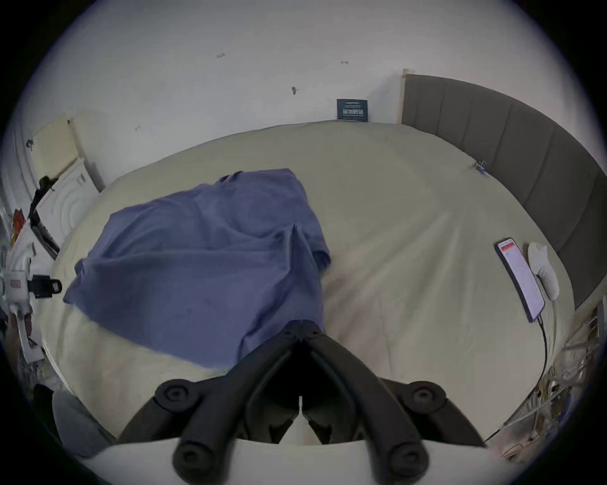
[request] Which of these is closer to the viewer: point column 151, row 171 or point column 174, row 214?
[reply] Looking at point column 151, row 171 and point column 174, row 214, what sits nearer the lens is point column 174, row 214.
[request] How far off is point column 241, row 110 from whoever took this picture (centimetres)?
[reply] From where the picture was taken, point column 241, row 110 is about 73.9 centimeters away.
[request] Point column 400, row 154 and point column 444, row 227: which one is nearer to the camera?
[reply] Of the two, point column 400, row 154 and point column 444, row 227, the one nearest the camera is point column 444, row 227.
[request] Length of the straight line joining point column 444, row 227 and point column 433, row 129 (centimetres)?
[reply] Straight-line distance, point column 444, row 227 to point column 433, row 129: 63.0 centimeters.
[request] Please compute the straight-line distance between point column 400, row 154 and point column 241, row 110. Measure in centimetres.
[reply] Going straight from point column 400, row 154 to point column 241, row 110 covers 81.2 centimeters.
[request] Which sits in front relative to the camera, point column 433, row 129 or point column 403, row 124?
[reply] Comparing point column 433, row 129 with point column 403, row 124, the nearer to the camera is point column 433, row 129.
